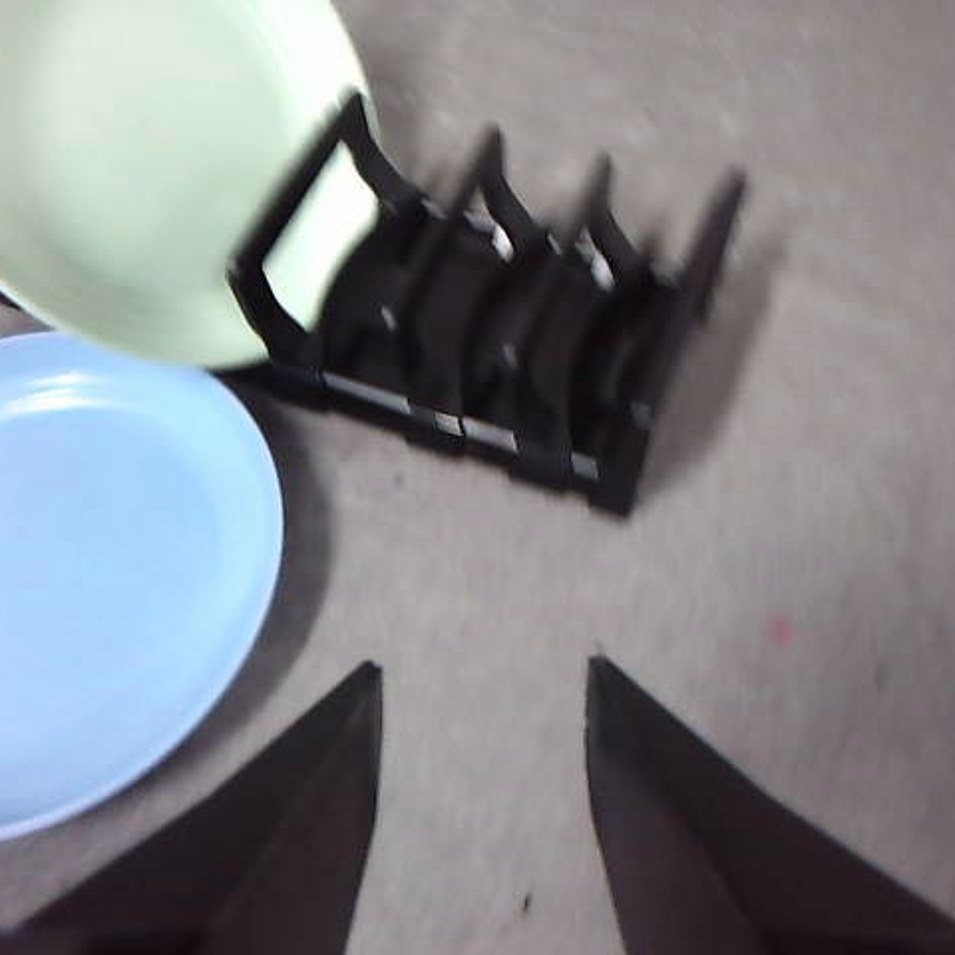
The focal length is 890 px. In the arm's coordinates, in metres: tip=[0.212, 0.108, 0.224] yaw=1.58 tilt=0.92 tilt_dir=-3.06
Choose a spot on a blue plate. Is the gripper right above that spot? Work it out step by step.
Blue plate: at (58, 506)
Going straight down, the gripper lands at: (534, 886)
Gap right in the picture ~ -0.184 m
Gap up in the picture ~ 0.137 m
Picture right, in the arm's axes = (cos(yaw), sin(yaw)) = (cos(1.58), sin(1.58)) = (-0.009, 1.000)
Picture up, in the arm's axes = (-sin(yaw), cos(yaw)) = (-1.000, -0.009)
Move = gap right * picture right + gap up * picture up = -0.184 * (-0.009, 1.000) + 0.137 * (-1.000, -0.009) = (-0.135, -0.185) m
Goal = tip + move = (0.212, 0.108) + (-0.135, -0.185) = (0.077, -0.077) m
Distance to move = sqrt((-0.135)**2 + (-0.185)**2) = 0.229 m
Lined up (within 0.02 m)? 0.229 >= 0.02, so no
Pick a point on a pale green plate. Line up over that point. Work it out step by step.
Pale green plate: at (94, 148)
Going straight down, the gripper lands at: (534, 886)
Gap right in the picture ~ -0.159 m
Gap up in the picture ~ 0.248 m
Picture right, in the arm's axes = (cos(yaw), sin(yaw)) = (cos(1.58), sin(1.58)) = (-0.009, 1.000)
Picture up, in the arm's axes = (-sin(yaw), cos(yaw)) = (-1.000, -0.009)
Move = gap right * picture right + gap up * picture up = -0.159 * (-0.009, 1.000) + 0.248 * (-1.000, -0.009) = (-0.247, -0.161) m
Goal = tip + move = (0.212, 0.108) + (-0.247, -0.161) = (-0.035, -0.053) m
Distance to move = sqrt((-0.247)**2 + (-0.161)**2) = 0.295 m
Lined up before the move (within 0.02 m)? 0.295 >= 0.02, so no
